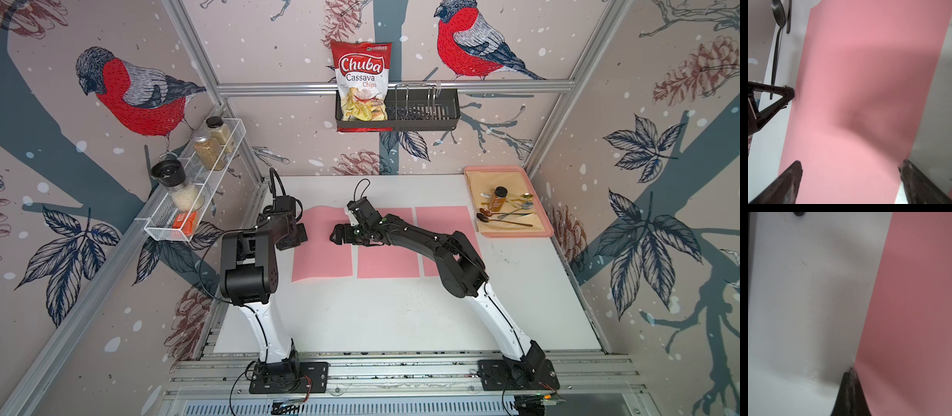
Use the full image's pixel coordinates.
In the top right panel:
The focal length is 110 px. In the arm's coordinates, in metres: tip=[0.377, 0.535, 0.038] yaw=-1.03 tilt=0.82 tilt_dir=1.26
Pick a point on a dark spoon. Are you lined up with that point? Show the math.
Dark spoon: pixel (778, 12)
Where the gripper would land if it went straight down: (866, 156)
Offset right in the image ≈ -0.194 m
Offset up in the image ≈ 0.239 m
Image right, in the arm's axes = (cos(yaw), sin(yaw)) = (cos(-1.03), sin(-1.03)) = (0.515, -0.857)
Image up, in the arm's axes = (-sin(yaw), cos(yaw)) = (0.857, 0.515)
Move = offset right × image right + offset up × image up = -0.194 × (0.515, -0.857) + 0.239 × (0.857, 0.515) = (0.105, 0.289) m
Goal = tip + move = (0.377, 0.535) + (0.105, 0.289) = (0.482, 0.824) m
Distance to move = √(0.105² + 0.289²) = 0.307 m
Lined up (within 0.02 m)? 0.307 ≥ 0.02, so no
